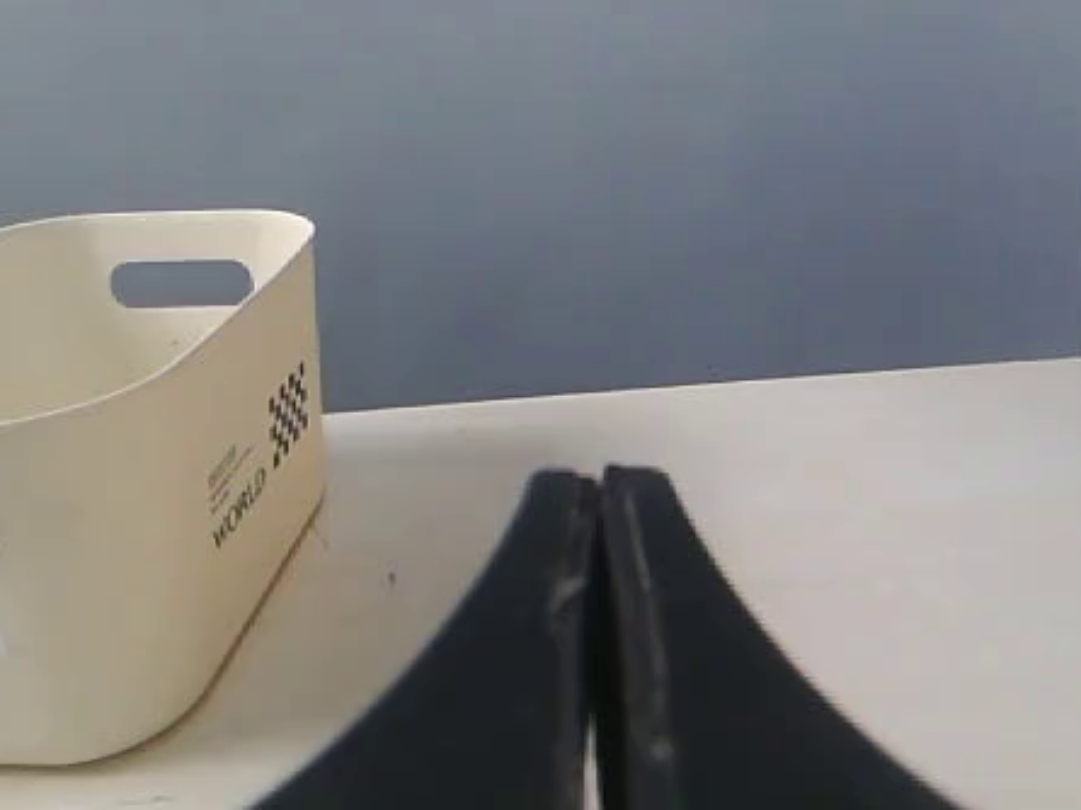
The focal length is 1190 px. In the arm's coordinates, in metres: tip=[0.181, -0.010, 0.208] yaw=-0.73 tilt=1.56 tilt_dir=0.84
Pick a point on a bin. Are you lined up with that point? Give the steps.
Bin: at (56, 481)
Going straight down, the gripper lands: below the image
Offset right in the image: about -0.183 m
Offset up in the image: about 0.236 m
Image right, in the arm's axes = (cos(yaw), sin(yaw)) = (cos(-0.73), sin(-0.73)) = (0.745, -0.667)
Image up, in the arm's axes = (-sin(yaw), cos(yaw)) = (0.667, 0.745)
Move = offset right * image right + offset up * image up = -0.183 * (0.745, -0.667) + 0.236 * (0.667, 0.745) = (0.021, 0.298) m
New position = tip + move = (0.181, -0.010) + (0.021, 0.298) = (0.202, 0.288) m
Distance to move = sqrt(0.021^2 + 0.298^2) = 0.299 m
Lined up (within 0.02 m)? 0.299 >= 0.02, so no
